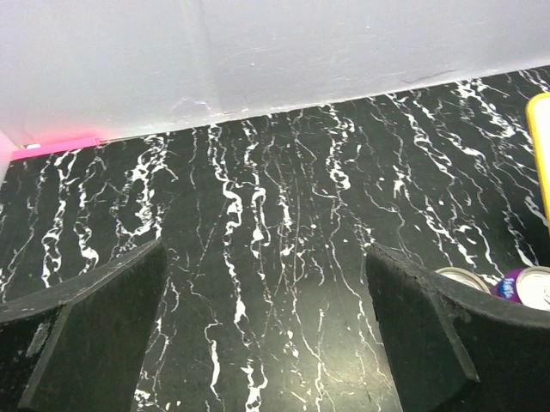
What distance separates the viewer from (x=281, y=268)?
445mm

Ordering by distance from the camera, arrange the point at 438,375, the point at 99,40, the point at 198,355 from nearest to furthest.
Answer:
1. the point at 438,375
2. the point at 198,355
3. the point at 99,40

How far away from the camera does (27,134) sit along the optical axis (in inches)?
24.04

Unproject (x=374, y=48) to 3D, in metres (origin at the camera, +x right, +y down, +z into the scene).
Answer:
(0.179, -0.271, 0.567)

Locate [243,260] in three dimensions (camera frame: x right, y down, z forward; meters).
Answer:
(-0.034, 0.070, 0.455)

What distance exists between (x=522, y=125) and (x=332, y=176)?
0.337 metres

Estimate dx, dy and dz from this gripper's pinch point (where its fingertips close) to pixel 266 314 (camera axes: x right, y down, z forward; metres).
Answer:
(0.000, 0.111, 0.262)

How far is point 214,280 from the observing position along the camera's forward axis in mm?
443

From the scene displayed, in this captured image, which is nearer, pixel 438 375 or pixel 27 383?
pixel 27 383

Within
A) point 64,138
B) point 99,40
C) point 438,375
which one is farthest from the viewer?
point 64,138

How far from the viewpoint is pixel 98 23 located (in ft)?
1.581

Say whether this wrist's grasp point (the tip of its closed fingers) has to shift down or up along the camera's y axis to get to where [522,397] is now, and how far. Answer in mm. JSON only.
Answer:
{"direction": "down", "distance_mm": 17}

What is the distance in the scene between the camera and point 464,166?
51.6 cm

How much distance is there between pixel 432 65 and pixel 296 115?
0.866 feet

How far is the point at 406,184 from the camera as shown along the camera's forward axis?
0.504 metres

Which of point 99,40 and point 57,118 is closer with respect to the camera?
point 99,40

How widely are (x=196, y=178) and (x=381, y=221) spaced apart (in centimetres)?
29.3

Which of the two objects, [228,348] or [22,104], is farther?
[22,104]

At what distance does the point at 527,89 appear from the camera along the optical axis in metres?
0.603

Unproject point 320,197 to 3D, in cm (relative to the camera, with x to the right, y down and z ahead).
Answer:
(7.7, -1.6, 50.5)

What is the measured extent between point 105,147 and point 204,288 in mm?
348

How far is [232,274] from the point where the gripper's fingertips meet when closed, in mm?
308

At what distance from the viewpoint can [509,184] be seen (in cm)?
49.0

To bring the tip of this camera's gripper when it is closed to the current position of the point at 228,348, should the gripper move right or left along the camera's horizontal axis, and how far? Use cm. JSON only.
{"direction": "left", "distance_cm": 4.6}

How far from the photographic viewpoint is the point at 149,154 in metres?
0.587

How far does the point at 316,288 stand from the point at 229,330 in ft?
0.386

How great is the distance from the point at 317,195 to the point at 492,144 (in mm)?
301
